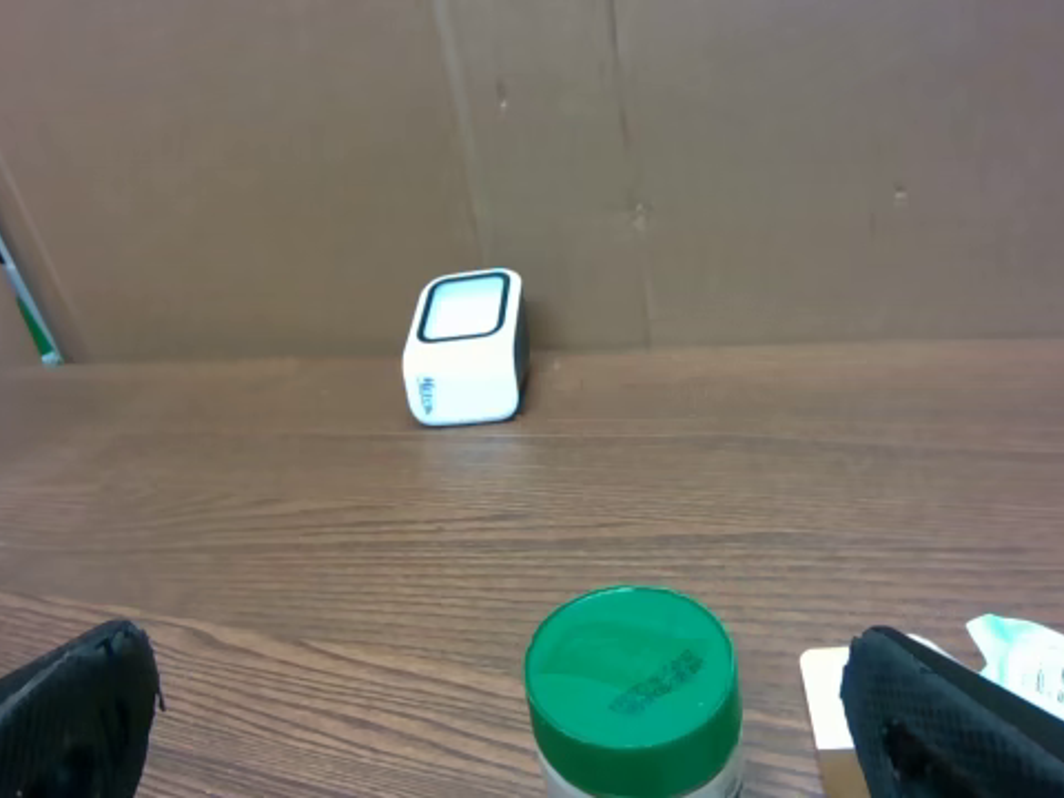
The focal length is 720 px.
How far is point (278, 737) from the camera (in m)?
0.32
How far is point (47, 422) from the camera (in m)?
0.76
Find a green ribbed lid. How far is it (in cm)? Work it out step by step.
Position in the image: (632, 672)
Endpoints: (528, 692), (737, 692)
Size in the image = 737 - 528 = 209 px
Actual size ≈ 6.1 cm
Depth = focal length · actual size / size in the image = 720 · 6.1 / 209 = 21.0 cm
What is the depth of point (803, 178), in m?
0.53
